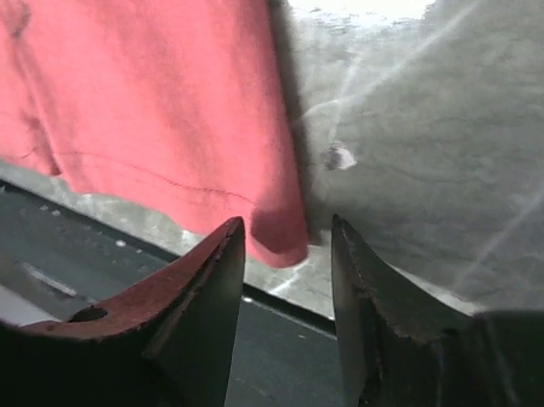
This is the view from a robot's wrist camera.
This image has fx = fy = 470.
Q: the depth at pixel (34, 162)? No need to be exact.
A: 23 centimeters
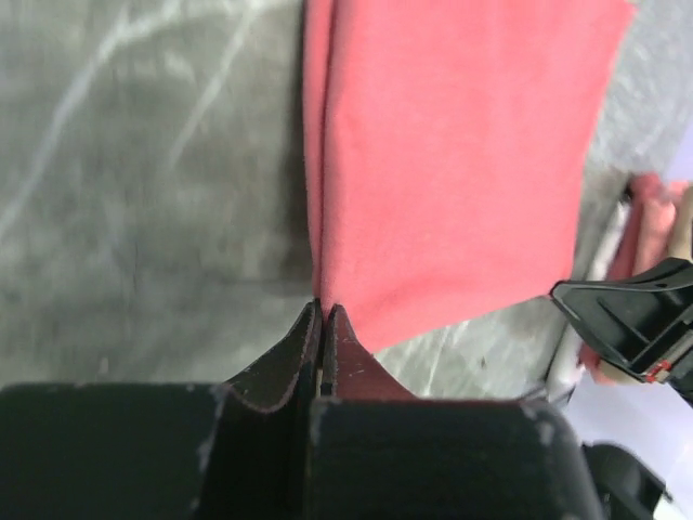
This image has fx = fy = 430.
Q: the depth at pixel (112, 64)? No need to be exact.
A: 11 centimeters
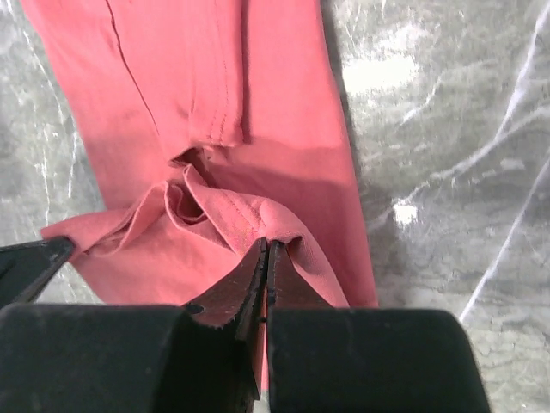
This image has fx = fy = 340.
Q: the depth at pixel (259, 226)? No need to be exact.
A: 18 centimeters
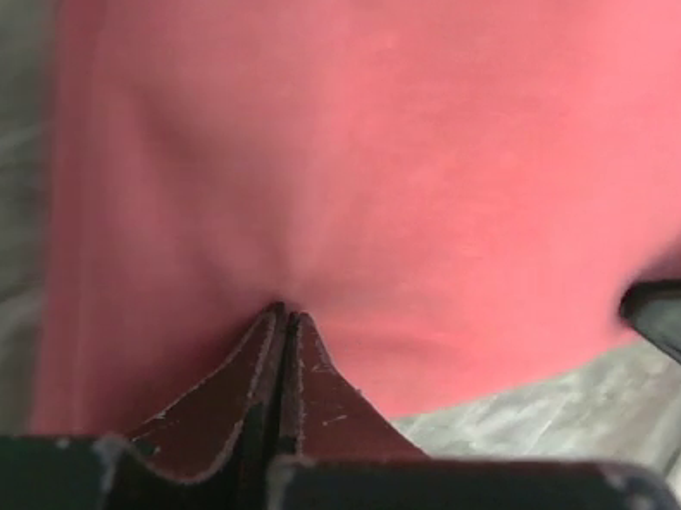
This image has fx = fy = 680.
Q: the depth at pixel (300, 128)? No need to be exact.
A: 13 centimeters
